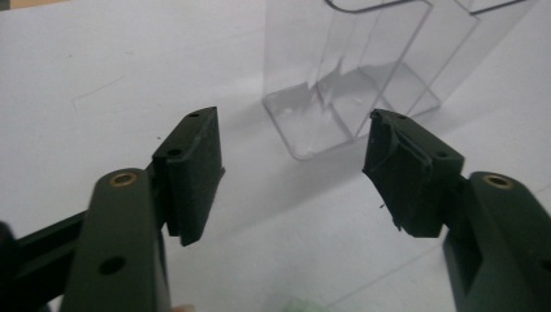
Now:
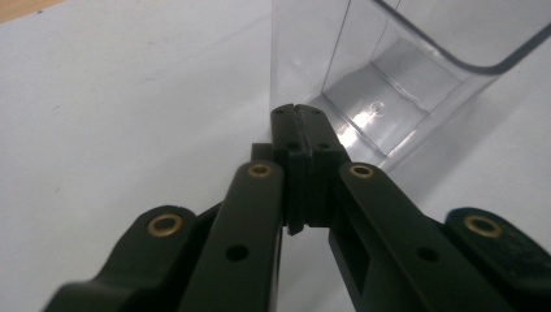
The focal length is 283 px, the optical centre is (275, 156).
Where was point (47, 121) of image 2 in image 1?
[232, 32]
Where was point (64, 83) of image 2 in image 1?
[241, 15]
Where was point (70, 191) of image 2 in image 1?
[247, 70]
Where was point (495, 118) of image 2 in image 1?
[537, 90]
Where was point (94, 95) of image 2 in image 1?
[260, 24]
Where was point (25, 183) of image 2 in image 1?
[220, 60]
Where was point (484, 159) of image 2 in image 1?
[525, 110]
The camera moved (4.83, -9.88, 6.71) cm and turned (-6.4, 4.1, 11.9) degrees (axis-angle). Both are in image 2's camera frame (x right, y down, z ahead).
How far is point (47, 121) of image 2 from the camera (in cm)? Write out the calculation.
Match in image 1: (232, 32)
Lens distortion: small
Without the rotation = (232, 32) rotated by (6.4, -4.1, -11.9) degrees = (178, 5)
Disparity in x = 178 - 47 = 131 px
Pixels from centre = 178 - 275 = -97 px
Depth = (focal length * move right - pixels from centre * move ahead) / disparity = (283 * 4.83 - (-97) * 6.71) / 131 = (1366.89 - (-650.87)) / 131 = 2017.76 / 131 = 15.4 cm
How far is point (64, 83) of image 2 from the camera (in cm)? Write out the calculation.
Match in image 1: (241, 15)
Lens distortion: small
Without the rotation = (241, 15) rotated by (6.4, -4.1, -11.9) degrees = (183, -16)
Disparity in x = 183 - 64 = 119 px
Pixels from centre = 183 - 275 = -92 px
Depth = (focal length * move right - pixels from centre * move ahead) / disparity = (283 * 4.83 - (-92) * 6.71) / 119 = (1366.89 - (-617.32)) / 119 = 1984.21 / 119 = 16.7 cm
